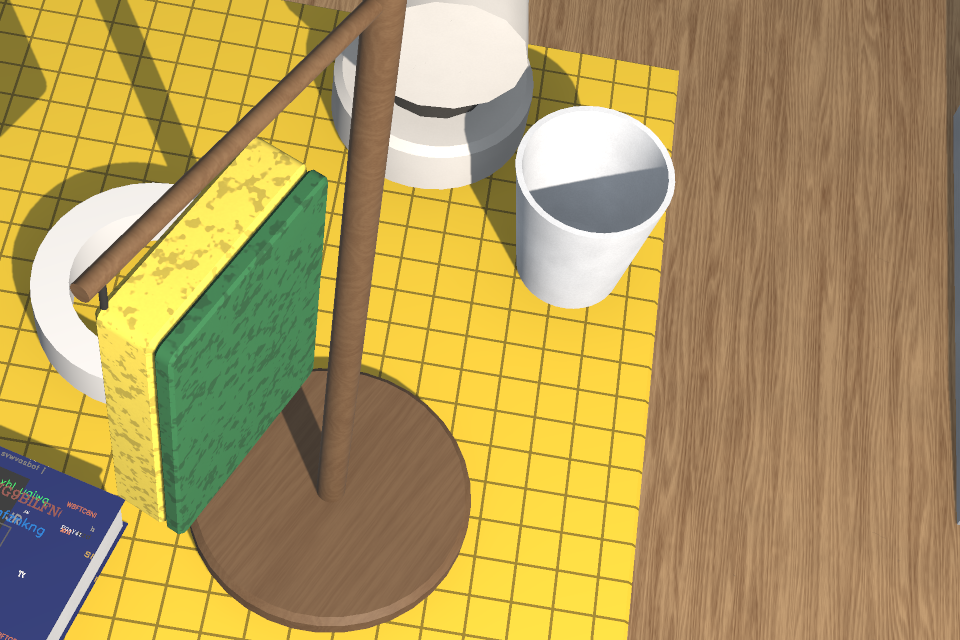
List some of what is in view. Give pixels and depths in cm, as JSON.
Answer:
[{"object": "sponge", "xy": [213, 332], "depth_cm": 47.7}]

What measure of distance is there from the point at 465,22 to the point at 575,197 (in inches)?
4.85

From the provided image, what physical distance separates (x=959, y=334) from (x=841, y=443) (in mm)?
195

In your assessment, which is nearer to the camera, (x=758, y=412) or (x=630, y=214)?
(x=630, y=214)

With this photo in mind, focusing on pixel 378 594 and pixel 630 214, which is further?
pixel 630 214

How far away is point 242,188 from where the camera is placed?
48.9 centimetres

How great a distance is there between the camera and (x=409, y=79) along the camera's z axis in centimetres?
84.9

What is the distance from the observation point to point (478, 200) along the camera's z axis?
916 millimetres

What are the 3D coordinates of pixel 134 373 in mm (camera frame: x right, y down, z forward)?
(-91, 14, 477)

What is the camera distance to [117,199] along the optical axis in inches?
33.94

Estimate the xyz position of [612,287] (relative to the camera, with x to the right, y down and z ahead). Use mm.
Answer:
(64, -16, 885)

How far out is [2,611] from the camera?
2.465 ft

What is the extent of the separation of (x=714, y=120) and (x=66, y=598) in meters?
1.482

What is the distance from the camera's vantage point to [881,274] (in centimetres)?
204.4

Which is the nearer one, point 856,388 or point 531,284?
point 531,284

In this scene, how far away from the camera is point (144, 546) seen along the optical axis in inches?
31.53

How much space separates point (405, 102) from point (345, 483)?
0.202 m

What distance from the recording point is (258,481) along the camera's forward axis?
2.650 feet
